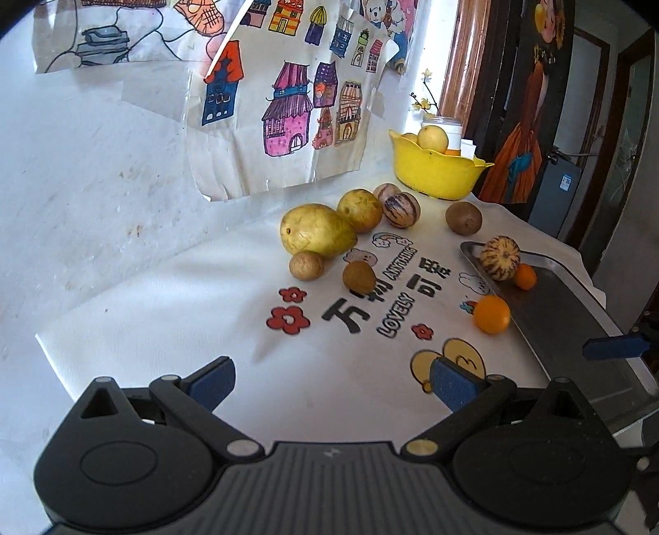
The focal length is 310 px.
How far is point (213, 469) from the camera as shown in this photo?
5.0cm

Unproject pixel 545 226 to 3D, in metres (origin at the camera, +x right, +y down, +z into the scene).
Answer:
(1.377, -0.387, 1.605)

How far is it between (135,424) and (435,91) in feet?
2.45

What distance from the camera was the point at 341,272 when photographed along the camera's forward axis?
28.3cm

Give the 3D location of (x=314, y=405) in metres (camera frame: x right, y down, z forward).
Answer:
(-0.010, 0.068, 0.164)

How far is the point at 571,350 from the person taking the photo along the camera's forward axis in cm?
23.6

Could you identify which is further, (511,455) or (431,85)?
(431,85)

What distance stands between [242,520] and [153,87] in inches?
9.93

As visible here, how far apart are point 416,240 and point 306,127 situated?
0.20m

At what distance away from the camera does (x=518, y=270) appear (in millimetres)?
312

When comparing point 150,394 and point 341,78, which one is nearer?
point 150,394

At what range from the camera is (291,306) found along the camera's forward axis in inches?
9.04

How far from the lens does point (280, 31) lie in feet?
0.72

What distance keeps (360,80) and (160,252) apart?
14.55 inches

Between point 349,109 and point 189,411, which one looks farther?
point 349,109

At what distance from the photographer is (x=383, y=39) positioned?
36.5cm

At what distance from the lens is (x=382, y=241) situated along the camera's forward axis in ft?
1.16

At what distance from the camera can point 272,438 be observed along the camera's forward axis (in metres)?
0.14

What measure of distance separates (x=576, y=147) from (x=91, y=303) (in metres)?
2.69

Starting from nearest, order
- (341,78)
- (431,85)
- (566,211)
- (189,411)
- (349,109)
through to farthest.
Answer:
1. (189,411)
2. (341,78)
3. (349,109)
4. (431,85)
5. (566,211)

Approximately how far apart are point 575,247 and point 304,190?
94.94 inches

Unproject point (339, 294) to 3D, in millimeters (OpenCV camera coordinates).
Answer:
(6, 7, 254)

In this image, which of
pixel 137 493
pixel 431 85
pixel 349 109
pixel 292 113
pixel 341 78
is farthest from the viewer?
pixel 431 85
